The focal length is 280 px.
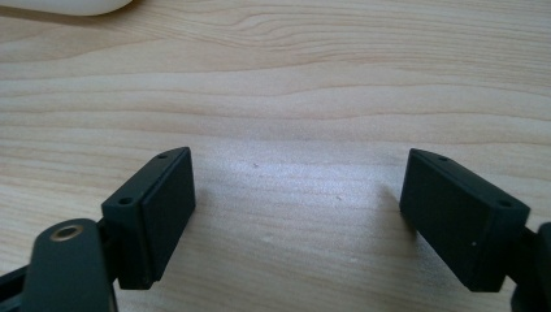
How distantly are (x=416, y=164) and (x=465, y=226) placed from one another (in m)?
0.022

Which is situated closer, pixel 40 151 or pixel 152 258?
pixel 152 258

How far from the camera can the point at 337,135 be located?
0.117 metres

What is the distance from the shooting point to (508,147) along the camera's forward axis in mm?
115

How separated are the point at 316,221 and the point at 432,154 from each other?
0.142 feet

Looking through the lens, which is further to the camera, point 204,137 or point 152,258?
point 204,137

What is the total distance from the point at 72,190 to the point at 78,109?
3.8cm

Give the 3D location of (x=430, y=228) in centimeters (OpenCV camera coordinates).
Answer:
(4.3, 2.0, 7.7)

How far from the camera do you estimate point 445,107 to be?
12.4 cm

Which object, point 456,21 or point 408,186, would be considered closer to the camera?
point 408,186

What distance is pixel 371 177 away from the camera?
4.27 inches

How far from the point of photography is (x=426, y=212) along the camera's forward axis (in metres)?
0.078

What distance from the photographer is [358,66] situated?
5.26 inches

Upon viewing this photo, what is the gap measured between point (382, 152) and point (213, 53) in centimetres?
9.0

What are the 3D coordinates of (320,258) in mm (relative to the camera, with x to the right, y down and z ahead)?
(15, 34, 95)

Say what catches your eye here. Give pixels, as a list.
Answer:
- bin (65, 4)

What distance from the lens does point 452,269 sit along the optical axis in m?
0.070

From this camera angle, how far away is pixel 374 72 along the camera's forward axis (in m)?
0.132
